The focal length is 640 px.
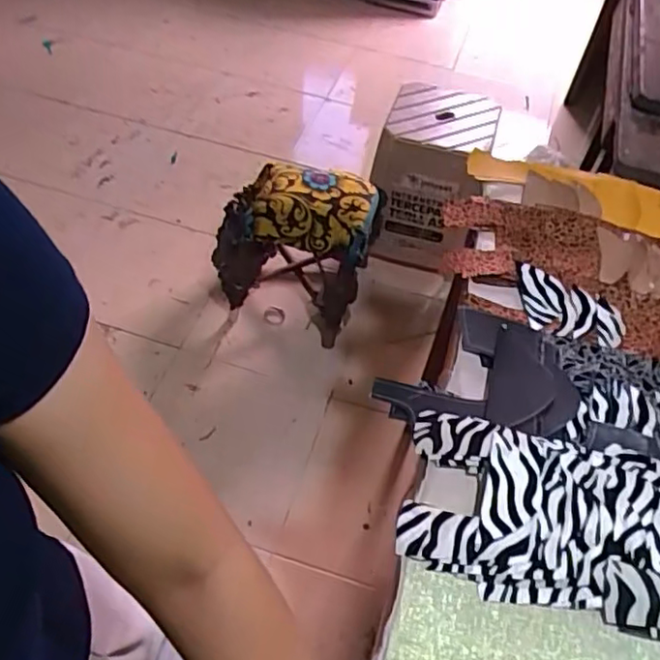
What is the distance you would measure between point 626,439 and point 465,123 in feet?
4.035

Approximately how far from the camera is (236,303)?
1.689 meters

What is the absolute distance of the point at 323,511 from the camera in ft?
4.722

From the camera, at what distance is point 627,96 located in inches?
46.18

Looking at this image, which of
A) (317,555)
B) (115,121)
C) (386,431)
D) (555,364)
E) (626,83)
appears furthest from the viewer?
(115,121)

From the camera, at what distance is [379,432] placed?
1544 millimetres

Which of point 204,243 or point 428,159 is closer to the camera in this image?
point 428,159

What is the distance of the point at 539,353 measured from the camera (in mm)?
738

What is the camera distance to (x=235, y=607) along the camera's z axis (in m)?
0.352

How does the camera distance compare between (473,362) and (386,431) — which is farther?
(386,431)

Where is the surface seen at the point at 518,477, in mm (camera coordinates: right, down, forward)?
(182, 142, 616)

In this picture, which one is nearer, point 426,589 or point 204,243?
point 426,589

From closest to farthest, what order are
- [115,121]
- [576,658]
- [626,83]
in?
[576,658] → [626,83] → [115,121]

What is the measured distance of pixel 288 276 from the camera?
5.766 feet

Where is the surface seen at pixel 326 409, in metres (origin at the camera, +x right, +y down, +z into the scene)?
(-0.009, 0.202, 1.616)

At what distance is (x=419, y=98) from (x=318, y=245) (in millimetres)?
529

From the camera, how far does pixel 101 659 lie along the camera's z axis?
19.68 inches

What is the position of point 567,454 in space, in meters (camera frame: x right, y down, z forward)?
(0.239, 0.125, 0.641)

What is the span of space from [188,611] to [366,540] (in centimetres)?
107.8

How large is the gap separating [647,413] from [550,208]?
0.335m

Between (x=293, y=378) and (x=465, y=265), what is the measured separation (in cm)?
89.9

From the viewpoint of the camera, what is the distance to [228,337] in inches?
67.23

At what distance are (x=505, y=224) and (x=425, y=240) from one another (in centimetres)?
91.6
